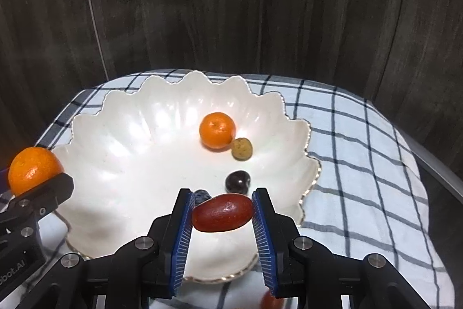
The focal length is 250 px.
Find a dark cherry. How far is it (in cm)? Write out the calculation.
Pixel: (238, 182)
Edges: (225, 179), (250, 183)
Size in pixels = sqrt((250 - 225)^2 + (183 - 179)^2) = 25 px
True size: about 2.6 cm
Distance = focal length * true size / size in pixels = 250 * 2.6 / 25 = 26.0 cm
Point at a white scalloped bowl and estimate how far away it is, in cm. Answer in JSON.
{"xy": [129, 156], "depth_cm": 31.5}
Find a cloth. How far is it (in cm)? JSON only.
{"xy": [367, 202], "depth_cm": 25.2}
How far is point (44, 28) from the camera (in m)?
0.387
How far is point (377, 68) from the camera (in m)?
0.418
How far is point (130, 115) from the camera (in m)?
0.334
